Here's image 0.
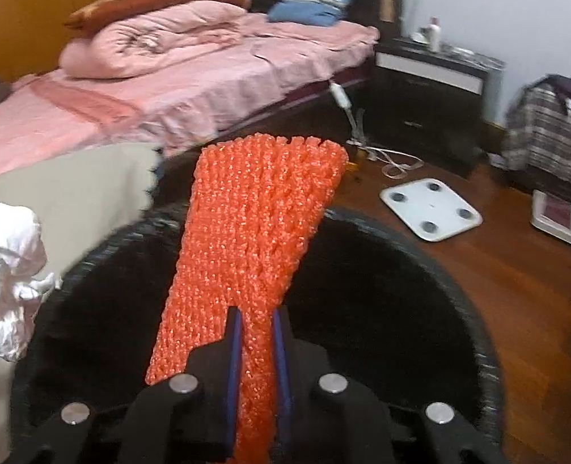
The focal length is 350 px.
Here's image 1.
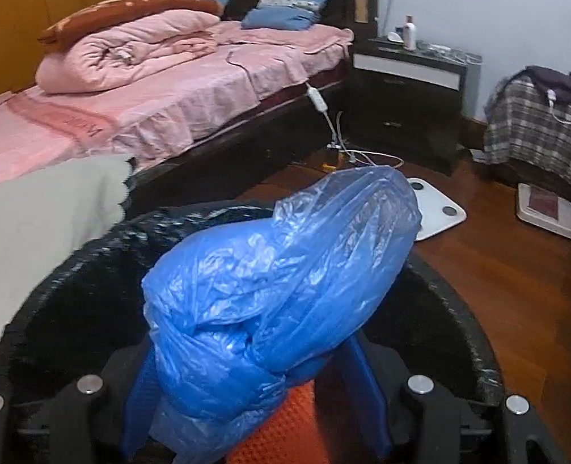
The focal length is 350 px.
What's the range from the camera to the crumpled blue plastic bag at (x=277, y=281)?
9.2 centimetres

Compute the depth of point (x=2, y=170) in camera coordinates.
65.7 centimetres

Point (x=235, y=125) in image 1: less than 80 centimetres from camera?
no

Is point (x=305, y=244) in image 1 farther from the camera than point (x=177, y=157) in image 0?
no

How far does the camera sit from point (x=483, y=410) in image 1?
6.9 centimetres

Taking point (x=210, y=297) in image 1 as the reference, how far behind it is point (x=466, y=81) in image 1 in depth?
99.4 centimetres

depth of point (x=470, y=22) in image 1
118.5 centimetres

